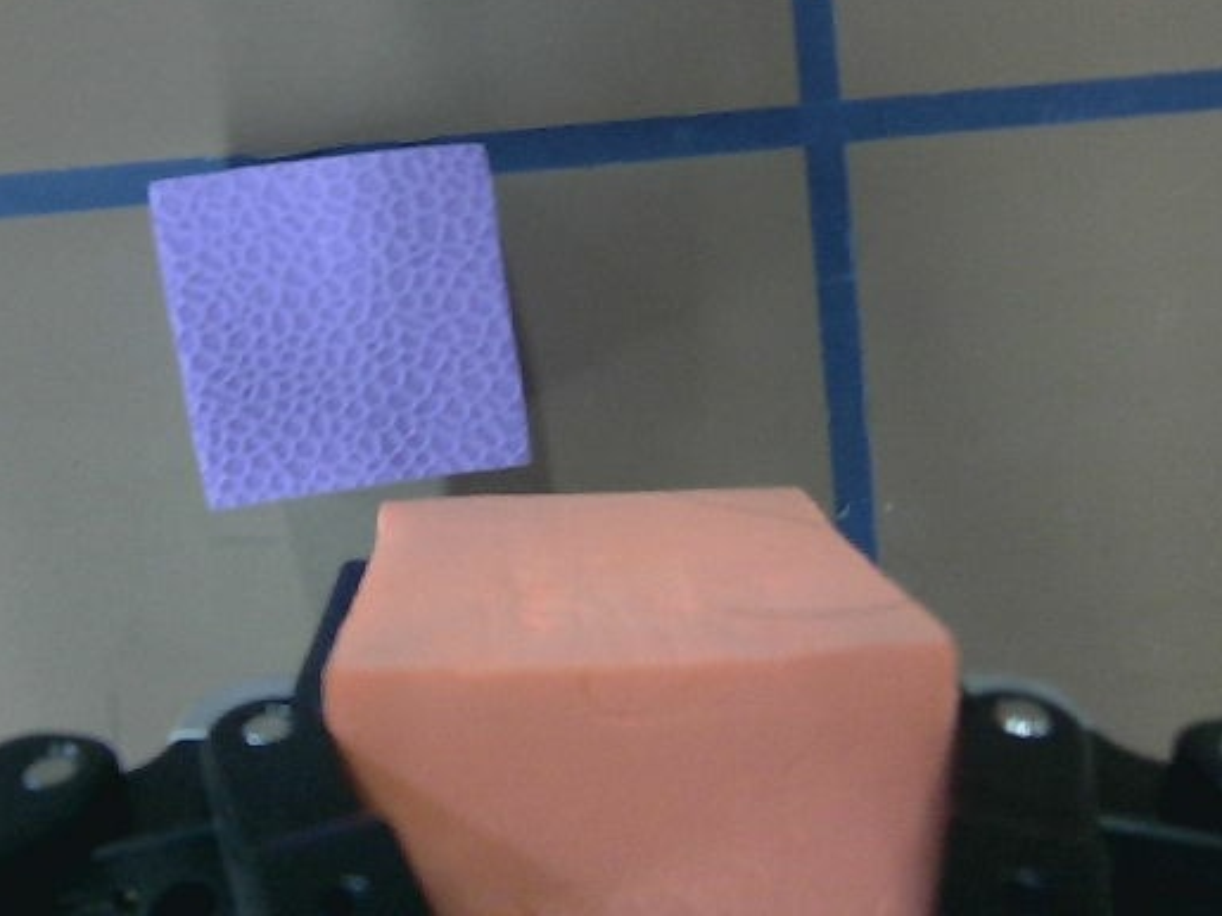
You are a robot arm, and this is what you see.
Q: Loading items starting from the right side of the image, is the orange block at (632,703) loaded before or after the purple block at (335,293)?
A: Before.
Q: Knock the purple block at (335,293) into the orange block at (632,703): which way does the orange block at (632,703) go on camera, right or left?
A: Right.
